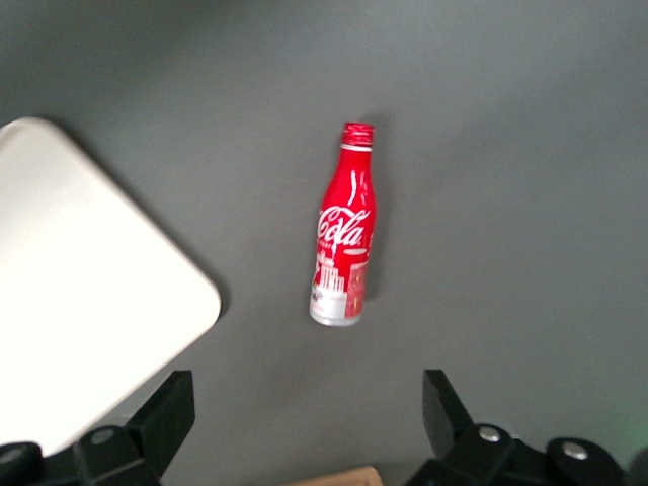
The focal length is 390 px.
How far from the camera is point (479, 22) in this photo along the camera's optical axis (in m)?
0.346

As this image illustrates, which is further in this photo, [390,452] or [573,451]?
[390,452]

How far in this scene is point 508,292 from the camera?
0.422 m

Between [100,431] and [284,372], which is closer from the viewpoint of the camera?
[100,431]

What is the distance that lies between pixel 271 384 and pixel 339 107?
1.029 ft

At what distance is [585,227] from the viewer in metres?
0.400

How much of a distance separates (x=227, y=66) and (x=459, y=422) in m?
0.354

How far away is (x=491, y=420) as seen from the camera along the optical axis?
461mm

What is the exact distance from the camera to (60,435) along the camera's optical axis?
47.0 cm

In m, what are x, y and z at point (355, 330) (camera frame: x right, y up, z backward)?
(0.030, -0.097, -0.435)

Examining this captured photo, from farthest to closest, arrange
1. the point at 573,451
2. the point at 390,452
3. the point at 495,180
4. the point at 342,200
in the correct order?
the point at 390,452, the point at 495,180, the point at 342,200, the point at 573,451

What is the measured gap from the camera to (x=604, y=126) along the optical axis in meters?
0.370

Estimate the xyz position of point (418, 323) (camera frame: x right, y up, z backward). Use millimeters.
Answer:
(100, -89, -433)

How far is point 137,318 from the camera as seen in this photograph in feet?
1.402

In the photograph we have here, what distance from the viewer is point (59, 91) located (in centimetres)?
36.2

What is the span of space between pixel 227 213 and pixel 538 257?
32.8 centimetres

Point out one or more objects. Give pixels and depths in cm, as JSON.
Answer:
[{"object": "tray", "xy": [90, 295], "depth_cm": 41.9}, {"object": "coke bottle", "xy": [344, 233], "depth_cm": 35.6}]

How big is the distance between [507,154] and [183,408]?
0.364 metres
